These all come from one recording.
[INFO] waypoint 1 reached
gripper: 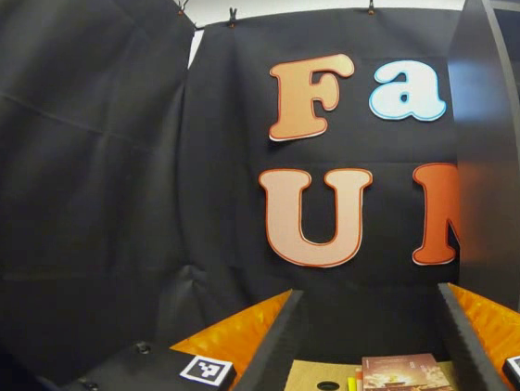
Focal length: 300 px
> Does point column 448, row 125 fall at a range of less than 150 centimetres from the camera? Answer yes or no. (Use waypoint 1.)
yes
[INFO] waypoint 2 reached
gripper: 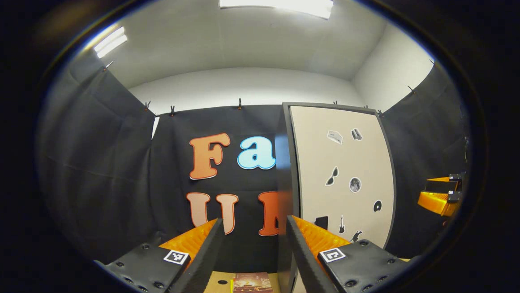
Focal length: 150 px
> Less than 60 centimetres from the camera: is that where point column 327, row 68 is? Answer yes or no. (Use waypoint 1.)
no
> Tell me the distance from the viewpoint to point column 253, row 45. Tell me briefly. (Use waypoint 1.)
97.8 centimetres or so.
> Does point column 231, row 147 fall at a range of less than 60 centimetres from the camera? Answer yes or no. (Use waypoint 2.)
no
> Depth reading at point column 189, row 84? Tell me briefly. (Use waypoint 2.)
Somewhere near 177.8 centimetres.
